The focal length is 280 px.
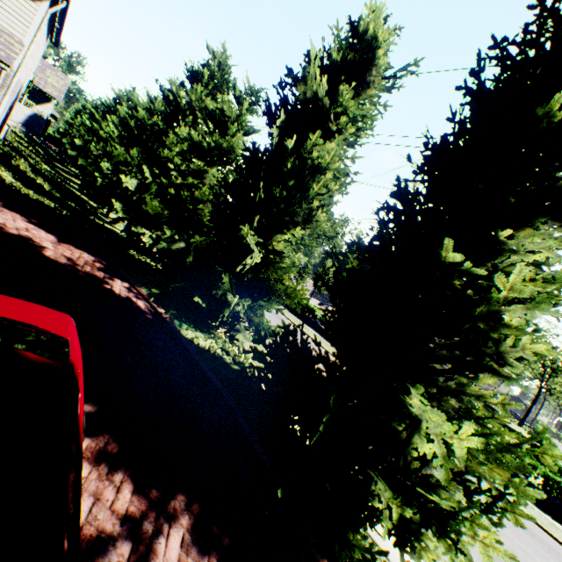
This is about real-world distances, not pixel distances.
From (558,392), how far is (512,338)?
81.6 meters

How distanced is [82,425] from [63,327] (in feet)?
3.36

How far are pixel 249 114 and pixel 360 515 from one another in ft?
46.0

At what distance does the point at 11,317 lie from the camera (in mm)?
2467

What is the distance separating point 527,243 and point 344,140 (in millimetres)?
6358

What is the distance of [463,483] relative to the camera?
4230 millimetres

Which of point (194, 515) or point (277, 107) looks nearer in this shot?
point (194, 515)

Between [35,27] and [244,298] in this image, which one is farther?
[35,27]

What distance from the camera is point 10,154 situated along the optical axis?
13.2 m

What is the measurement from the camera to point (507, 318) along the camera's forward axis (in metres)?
3.37

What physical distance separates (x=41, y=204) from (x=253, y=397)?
9.27 meters

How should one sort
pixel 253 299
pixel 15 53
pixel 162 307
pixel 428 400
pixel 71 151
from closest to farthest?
1. pixel 428 400
2. pixel 162 307
3. pixel 253 299
4. pixel 15 53
5. pixel 71 151

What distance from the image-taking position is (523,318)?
160 inches

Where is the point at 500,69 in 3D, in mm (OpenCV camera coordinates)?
(3871, -3717, 4945)

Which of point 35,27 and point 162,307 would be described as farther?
point 35,27

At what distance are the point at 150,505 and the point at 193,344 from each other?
362cm

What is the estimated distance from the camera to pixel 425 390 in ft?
15.8

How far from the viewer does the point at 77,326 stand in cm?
466

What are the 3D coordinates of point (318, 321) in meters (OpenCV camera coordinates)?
(3.55, 3.89, 26.75)

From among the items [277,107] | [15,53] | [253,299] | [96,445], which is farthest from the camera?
[15,53]

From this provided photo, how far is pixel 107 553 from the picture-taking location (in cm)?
252

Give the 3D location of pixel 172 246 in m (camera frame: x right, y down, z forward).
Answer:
(-2.88, -0.92, 7.46)

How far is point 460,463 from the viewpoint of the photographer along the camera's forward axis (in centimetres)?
446
